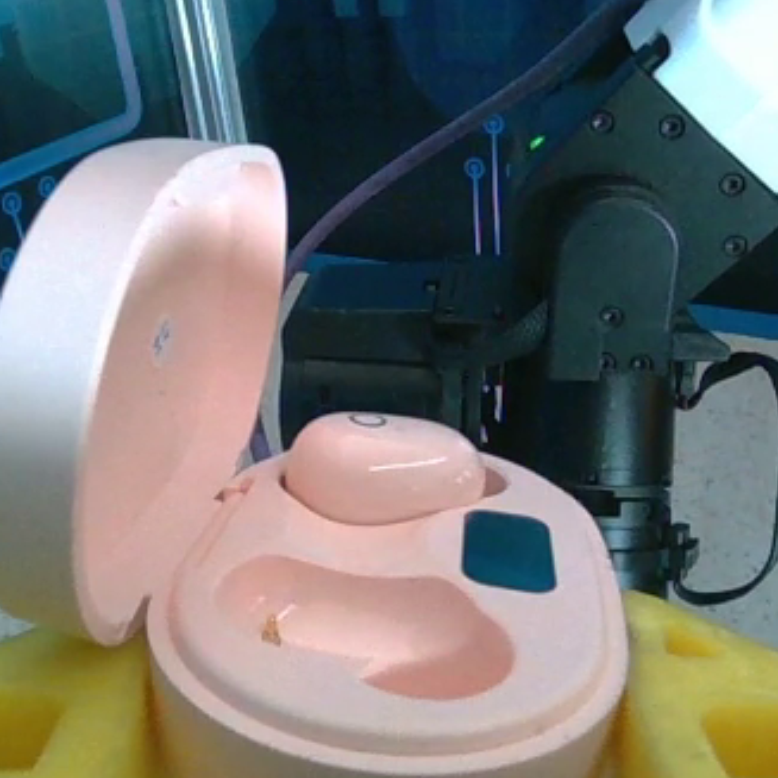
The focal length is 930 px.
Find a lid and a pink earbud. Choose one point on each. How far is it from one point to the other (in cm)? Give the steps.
Lid: pixel (91, 331), depth ~ 5.9 cm
Pink earbud: pixel (360, 467), depth ~ 9.1 cm
Gap across the image ~ 2.2 cm
Depth gap = 9.1 - 5.9 = 3.2 cm
Total distance = sqrt(gap across the image**2 + depth gap**2) = sqrt(2.2**2 + 3.2**2) = 3.9 cm
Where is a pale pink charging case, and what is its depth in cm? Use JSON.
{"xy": [386, 707], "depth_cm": 6.7}
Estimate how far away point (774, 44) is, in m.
0.224
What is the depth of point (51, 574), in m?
0.061
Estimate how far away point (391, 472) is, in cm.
9.1
